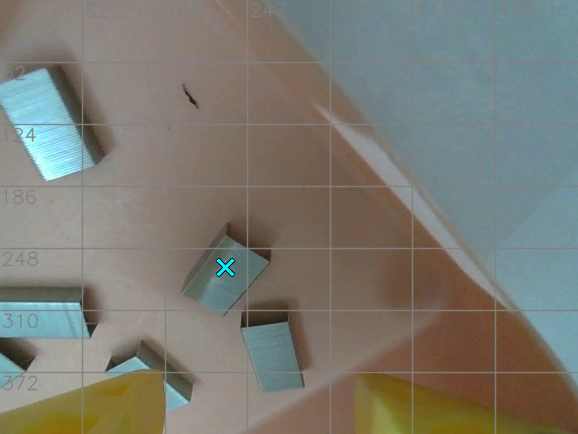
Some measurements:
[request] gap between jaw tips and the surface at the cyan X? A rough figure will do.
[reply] 1 inch
